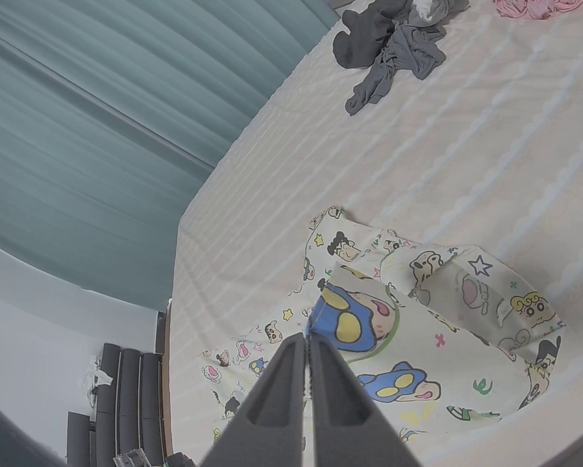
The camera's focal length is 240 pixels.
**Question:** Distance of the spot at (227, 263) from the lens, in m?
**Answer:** approx. 0.706 meters

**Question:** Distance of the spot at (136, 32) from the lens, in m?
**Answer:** approx. 0.889 meters

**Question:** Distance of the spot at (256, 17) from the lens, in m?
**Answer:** approx. 1.030 meters

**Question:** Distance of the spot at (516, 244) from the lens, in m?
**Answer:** approx. 0.203 meters

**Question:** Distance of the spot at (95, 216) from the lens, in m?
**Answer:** approx. 1.494 meters

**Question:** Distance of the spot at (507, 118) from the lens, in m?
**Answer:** approx. 0.239 meters

